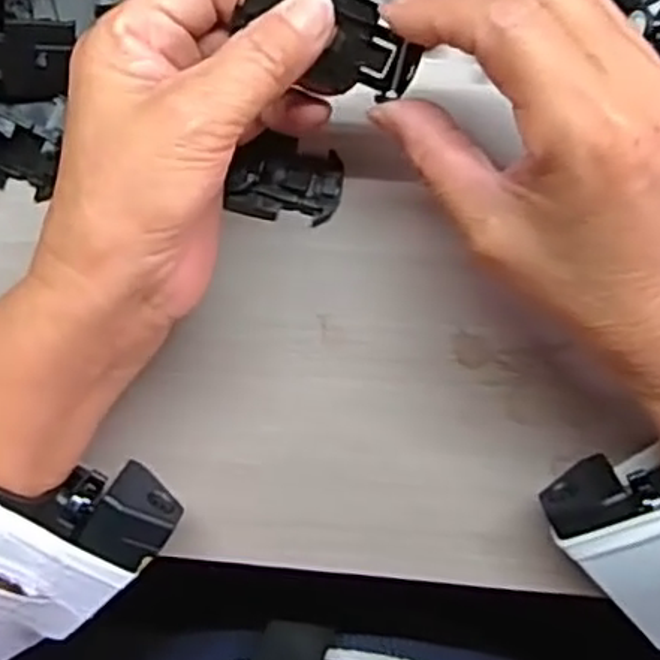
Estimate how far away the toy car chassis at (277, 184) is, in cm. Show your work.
Endpoints: (229, 167), (341, 195)
Real size ≈ 4.5 cm
Size in the image = sqrt((341 - 229)^2 + (195 - 167)^2) = 115 px
Focal length ≈ 880 px
Depth = focal length * real size / size in the image = 880 * 4.5 / 115 = 34.4 cm
